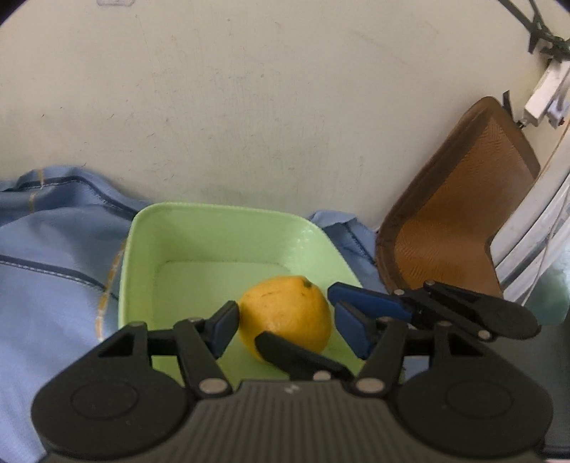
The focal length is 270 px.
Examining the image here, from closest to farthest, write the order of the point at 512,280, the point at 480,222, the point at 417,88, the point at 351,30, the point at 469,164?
the point at 351,30
the point at 417,88
the point at 469,164
the point at 480,222
the point at 512,280

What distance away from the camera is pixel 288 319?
150 mm

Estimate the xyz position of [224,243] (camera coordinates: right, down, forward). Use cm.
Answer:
(-6.1, -0.2, 23.6)

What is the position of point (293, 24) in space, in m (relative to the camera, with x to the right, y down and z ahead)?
(0.001, -0.170, 0.151)

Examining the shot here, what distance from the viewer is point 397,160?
275 mm

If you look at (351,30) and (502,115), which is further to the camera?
(502,115)

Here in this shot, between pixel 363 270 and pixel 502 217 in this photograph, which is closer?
pixel 363 270

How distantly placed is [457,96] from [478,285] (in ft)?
1.095

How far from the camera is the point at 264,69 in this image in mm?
176

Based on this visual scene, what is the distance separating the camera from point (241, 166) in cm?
23.7

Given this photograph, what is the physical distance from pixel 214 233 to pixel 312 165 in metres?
0.116

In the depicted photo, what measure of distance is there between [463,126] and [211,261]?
301 mm

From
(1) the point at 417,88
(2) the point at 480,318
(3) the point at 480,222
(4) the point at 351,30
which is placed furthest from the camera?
(3) the point at 480,222

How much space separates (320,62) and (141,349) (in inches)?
8.92

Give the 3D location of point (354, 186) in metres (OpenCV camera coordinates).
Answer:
(0.071, -0.067, 0.289)

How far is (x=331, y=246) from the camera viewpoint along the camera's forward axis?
237 millimetres

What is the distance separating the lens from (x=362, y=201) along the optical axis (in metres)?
0.310

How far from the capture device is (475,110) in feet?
0.695

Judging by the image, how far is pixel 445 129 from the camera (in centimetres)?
25.4

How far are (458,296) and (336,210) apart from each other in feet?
0.644

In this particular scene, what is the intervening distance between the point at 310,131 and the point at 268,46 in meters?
0.090

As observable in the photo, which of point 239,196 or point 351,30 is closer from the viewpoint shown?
point 351,30

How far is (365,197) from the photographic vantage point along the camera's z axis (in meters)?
0.305
